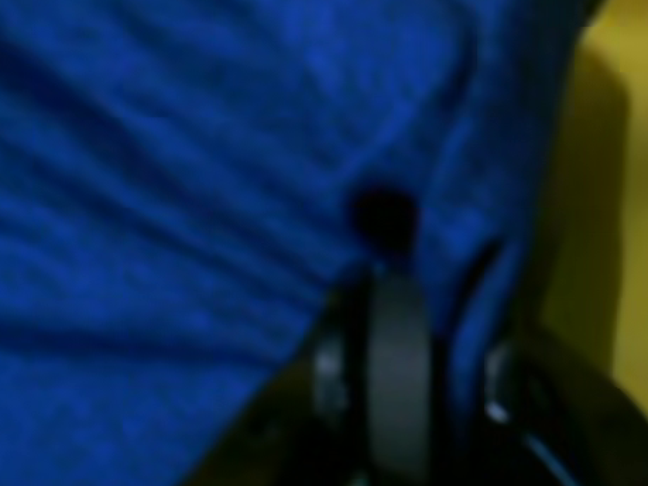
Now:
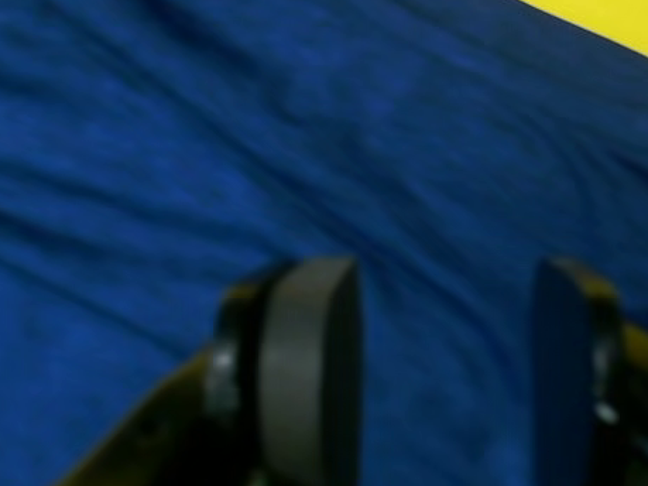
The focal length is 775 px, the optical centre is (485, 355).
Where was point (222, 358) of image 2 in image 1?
on the gripper
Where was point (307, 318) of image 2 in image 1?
on the gripper
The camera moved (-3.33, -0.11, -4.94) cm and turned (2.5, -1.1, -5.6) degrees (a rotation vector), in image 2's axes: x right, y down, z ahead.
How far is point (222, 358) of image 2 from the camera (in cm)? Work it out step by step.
Match in image 1: it moves with the camera, so can't triangulate
Depth by eye ≈ 8.6 cm
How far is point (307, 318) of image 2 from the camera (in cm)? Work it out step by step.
Match in image 1: it moves with the camera, so can't triangulate
Depth by eye ≈ 8.9 cm
